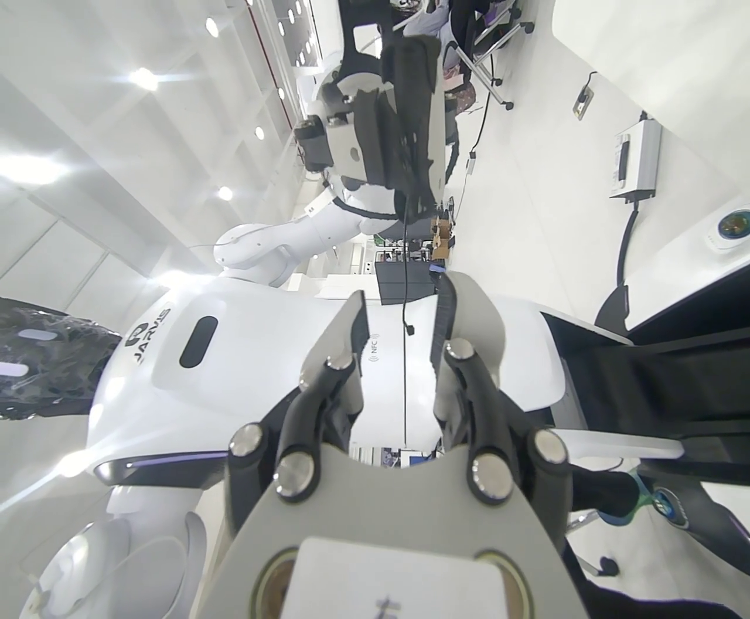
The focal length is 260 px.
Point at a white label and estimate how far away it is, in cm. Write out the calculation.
Location: (337, 579)
Edges: (292, 578), (501, 578)
Apparent span = 501 - 292 = 209 px
Physical span ~ 3.7 cm
Distance = focal length * physical span / apparent span = 260 * 3.7 / 209 = 4.6 cm
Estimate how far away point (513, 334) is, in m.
0.346
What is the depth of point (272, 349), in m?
0.340
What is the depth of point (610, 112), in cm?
117.0
